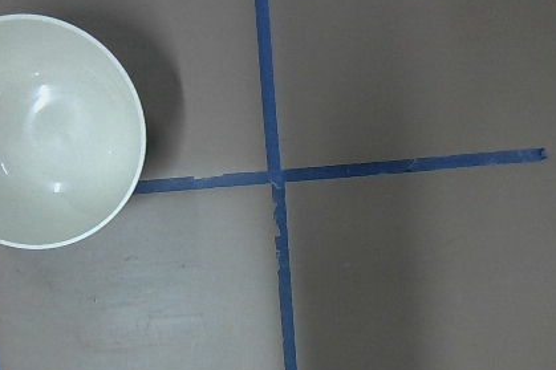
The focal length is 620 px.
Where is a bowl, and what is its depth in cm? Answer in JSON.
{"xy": [29, 123], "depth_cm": 46.8}
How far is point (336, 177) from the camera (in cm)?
47.4
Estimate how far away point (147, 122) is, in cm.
47.1
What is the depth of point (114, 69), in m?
0.408
